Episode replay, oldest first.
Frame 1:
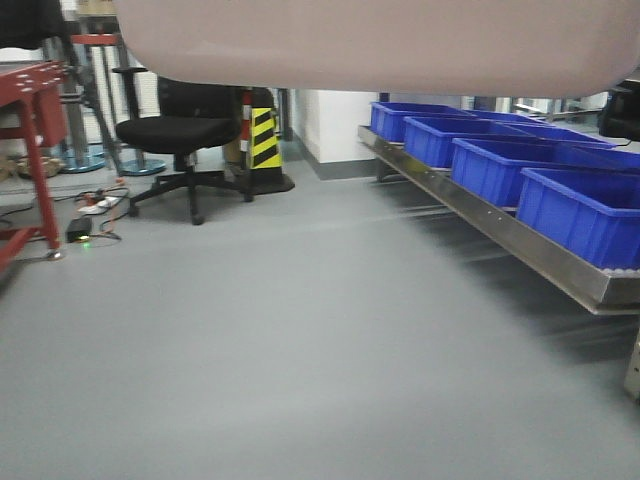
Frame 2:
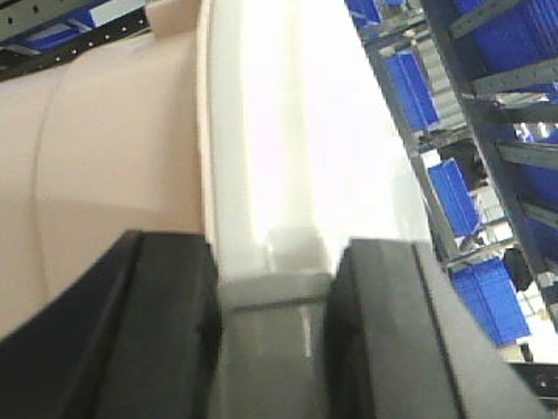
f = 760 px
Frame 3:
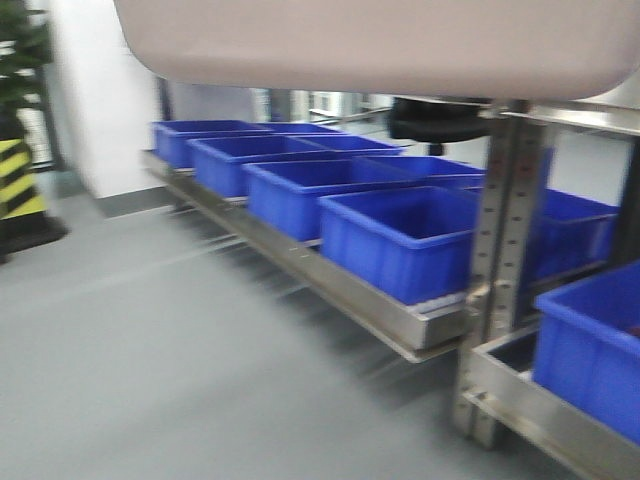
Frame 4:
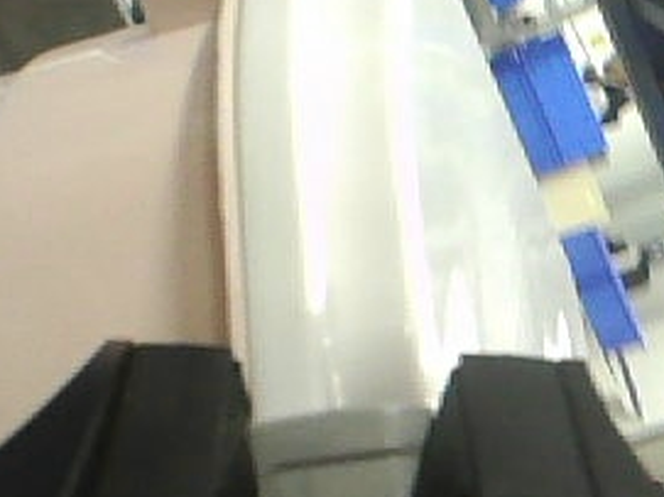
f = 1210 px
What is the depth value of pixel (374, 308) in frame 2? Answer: 9.4 centimetres.
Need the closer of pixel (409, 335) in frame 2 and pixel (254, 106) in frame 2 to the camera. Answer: Pixel (409, 335) in frame 2.
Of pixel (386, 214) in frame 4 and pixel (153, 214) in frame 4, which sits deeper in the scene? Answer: Pixel (153, 214) in frame 4.
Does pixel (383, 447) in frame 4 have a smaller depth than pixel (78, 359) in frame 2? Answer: No.
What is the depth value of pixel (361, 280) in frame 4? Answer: 11.9 centimetres.
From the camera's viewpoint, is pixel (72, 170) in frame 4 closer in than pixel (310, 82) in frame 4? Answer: No.
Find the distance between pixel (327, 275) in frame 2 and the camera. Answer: 11.2 centimetres.
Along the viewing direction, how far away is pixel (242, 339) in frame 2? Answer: 10.5 centimetres.
